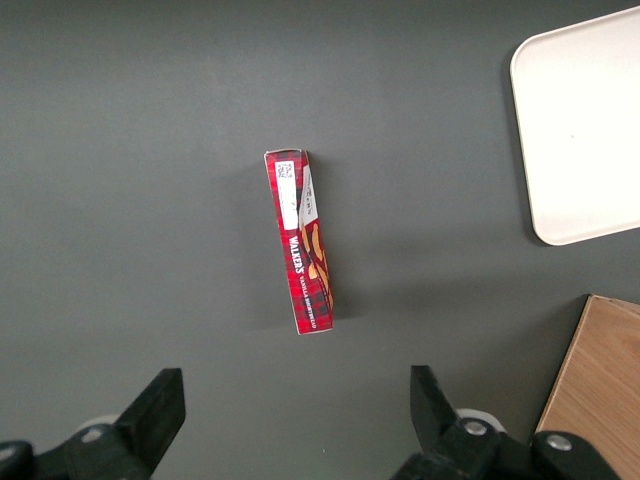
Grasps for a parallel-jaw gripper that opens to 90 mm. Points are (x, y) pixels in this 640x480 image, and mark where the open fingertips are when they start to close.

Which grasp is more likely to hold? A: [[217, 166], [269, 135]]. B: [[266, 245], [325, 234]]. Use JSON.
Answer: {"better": "B", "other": "misses"}

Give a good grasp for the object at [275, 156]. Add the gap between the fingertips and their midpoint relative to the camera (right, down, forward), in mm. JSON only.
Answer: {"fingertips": [[270, 241], [326, 250]], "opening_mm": 67, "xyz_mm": [-29, 1, 456]}

